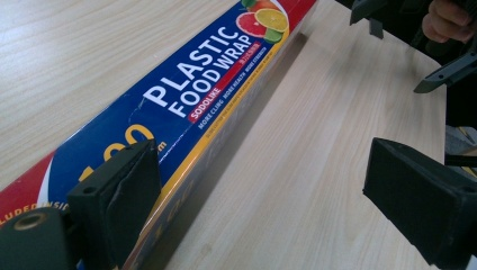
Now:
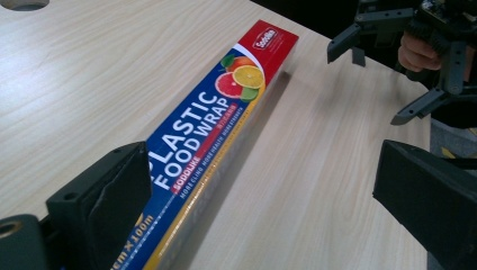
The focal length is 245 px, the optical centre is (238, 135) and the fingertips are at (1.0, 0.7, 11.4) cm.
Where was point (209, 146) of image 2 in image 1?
[231, 80]
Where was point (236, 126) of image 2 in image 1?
[260, 65]
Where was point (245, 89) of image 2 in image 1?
[269, 30]
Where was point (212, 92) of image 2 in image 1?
[232, 29]
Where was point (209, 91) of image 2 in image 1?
[230, 27]
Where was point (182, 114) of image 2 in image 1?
[200, 45]
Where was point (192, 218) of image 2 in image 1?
[207, 158]
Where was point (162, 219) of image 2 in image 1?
[178, 146]
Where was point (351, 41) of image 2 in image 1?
[378, 1]
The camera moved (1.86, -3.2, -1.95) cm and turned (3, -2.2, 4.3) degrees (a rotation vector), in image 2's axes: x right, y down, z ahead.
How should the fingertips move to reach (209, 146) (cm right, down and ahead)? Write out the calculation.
Match in image 1: (231, 80)
Lens distortion: small
Without the rotation = (231, 80) rotated by (-3, 2.2, -4.3) degrees = (237, 94)
Shift in y = 94 - 146 = -52 px
Pixels from centre = 94 - 135 = -41 px
Depth = (focal length · move down - pixels from centre · move ahead) / shift = (245 · (-3.2) - (-41) · (-1.95)) / (-52) = (-784 - 79.95) / (-52) = -863.95 / (-52) = 16.6 cm
Right of the camera = (x - centre x) · depth / focal length = (209 - 238) · 16.6 / 245 = -2.0 cm
Down from the camera = (y - centre y) · depth / focal length = (146 - 135) · 16.6 / 245 = 0.7 cm
From the fingertips = (right, down, depth) - fingertips = (-2.0, 0.7, 16.6) - (1.0, 0.7, 11.4) = (-3.0, 0.0, 5.2) cm
Would the fingertips close on that exact spot? no
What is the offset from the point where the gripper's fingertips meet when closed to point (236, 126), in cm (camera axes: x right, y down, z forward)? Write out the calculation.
Match in image 1: (260, 65)
Lens distortion: small
Without the rotation = (260, 65) rotated by (-3, 2.2, -4.3) degrees = (264, 77)
Shift in y = 77 - 126 = -49 px
Pixels from centre = 77 - 135 = -58 px
Depth = (focal length · move down - pixels from centre · move ahead) / shift = (245 · (-3.2) - (-58) · (-1.95)) / (-49) = (-784 - 113.1) / (-49) = -897.1 / (-49) = 18.3 cm
Right of the camera = (x - centre x) · depth / focal length = (236 - 238) · 18.3 / 245 = -0.1 cm
Down from the camera = (y - centre y) · depth / focal length = (126 - 135) · 18.3 / 245 = -0.7 cm
From the fingertips = (right, down, depth) - fingertips = (-0.1, -0.7, 18.3) - (1.0, 0.7, 11.4) = (-1.1, -1.4, 6.9) cm
Would the fingertips close on that exact spot? no
